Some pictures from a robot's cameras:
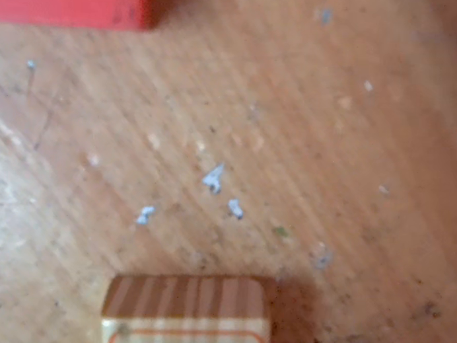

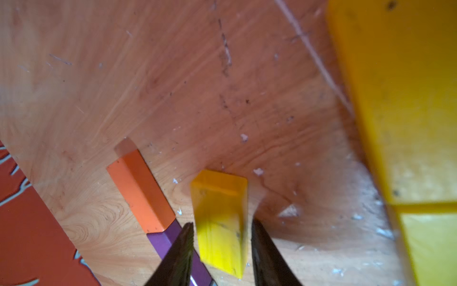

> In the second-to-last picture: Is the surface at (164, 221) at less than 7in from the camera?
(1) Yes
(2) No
1
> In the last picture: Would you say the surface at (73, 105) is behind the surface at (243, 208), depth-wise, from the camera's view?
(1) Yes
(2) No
1
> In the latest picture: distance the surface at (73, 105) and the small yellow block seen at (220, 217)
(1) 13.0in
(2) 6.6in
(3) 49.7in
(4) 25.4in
2
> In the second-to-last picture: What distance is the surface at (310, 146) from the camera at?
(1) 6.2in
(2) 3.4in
2
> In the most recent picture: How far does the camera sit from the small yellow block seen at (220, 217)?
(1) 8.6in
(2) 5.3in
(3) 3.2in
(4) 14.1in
3
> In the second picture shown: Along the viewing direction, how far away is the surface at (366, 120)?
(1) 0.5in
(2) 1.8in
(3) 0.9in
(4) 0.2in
2
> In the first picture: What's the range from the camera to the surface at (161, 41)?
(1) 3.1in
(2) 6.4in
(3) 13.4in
1
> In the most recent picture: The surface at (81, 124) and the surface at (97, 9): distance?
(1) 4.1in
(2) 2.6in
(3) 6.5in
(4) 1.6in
1
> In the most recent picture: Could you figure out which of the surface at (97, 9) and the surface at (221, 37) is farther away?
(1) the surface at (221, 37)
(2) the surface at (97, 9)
2
